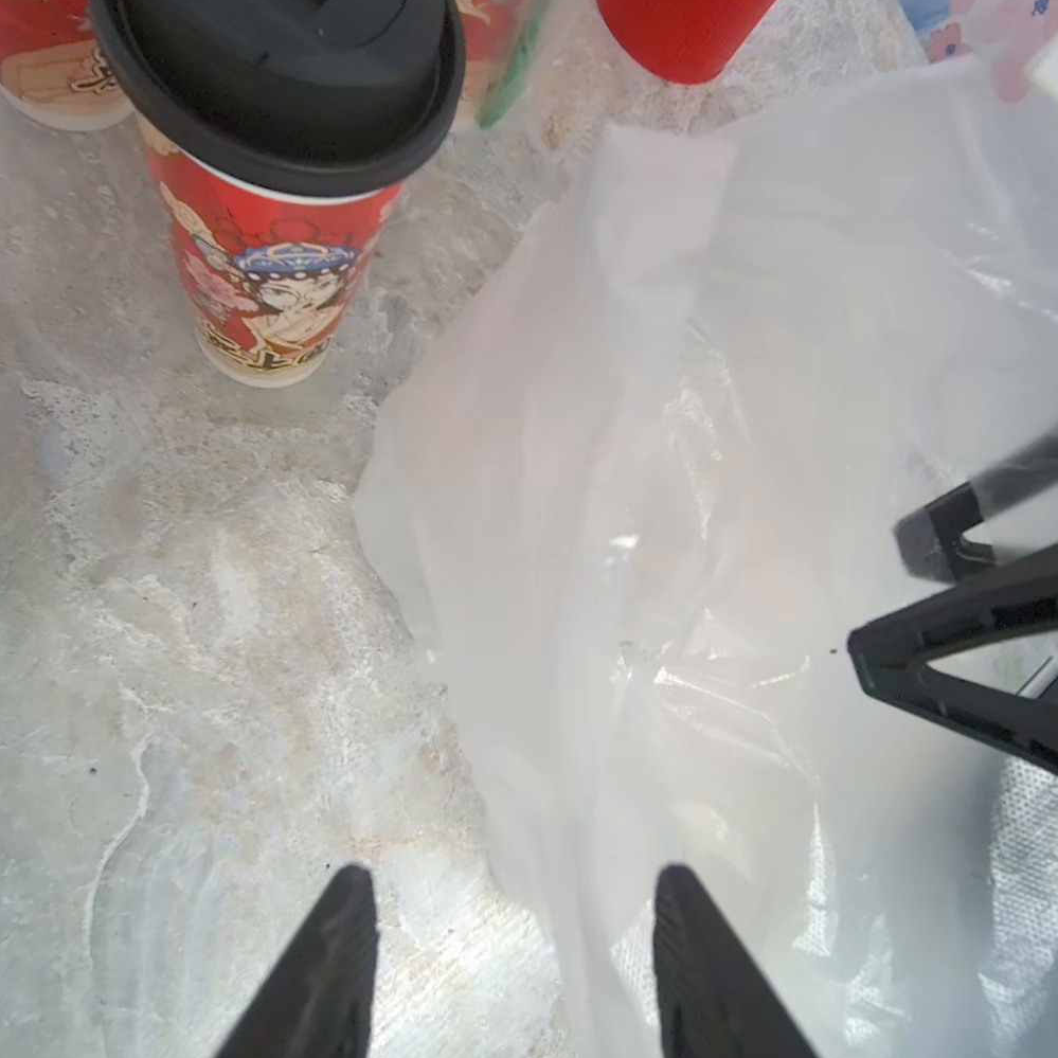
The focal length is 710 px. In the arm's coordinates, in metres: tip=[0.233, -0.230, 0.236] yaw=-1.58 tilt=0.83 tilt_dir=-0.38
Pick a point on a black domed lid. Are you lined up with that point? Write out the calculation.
Black domed lid: pixel (276, 20)
Where the gripper would land if lowered vertically: (327, 770)
Offset right in the image ≈ -0.044 m
Offset up in the image ≈ 0.159 m
Image right, in the arm's axes = (cos(yaw), sin(yaw)) = (cos(-1.58), sin(-1.58)) = (-0.009, -1.000)
Image up, in the arm's axes = (-sin(yaw), cos(yaw)) = (1.000, -0.009)
Move = offset right × image right + offset up × image up = -0.044 × (-0.009, -1.000) + 0.159 × (1.000, -0.009) = (0.159, 0.043) m
Target = tip + move = (0.233, -0.230) + (0.159, 0.043) = (0.392, -0.187) m
Length of the move = √(0.159² + 0.043²) = 0.165 m
Lined up (within 0.02 m)? 0.165 ≥ 0.02, so no
